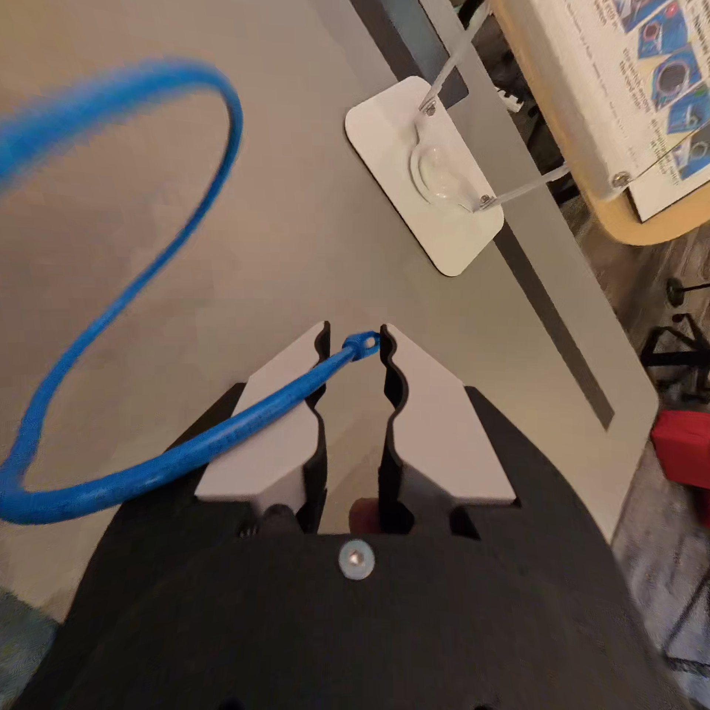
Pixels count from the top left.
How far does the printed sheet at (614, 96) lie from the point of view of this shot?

22.0 cm

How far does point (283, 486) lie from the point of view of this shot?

6.6 cm

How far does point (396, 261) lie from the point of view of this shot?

35.0 cm

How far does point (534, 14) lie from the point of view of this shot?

20.1 cm

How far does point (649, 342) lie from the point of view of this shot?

210.0 cm

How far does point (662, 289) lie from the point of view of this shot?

231.6 cm

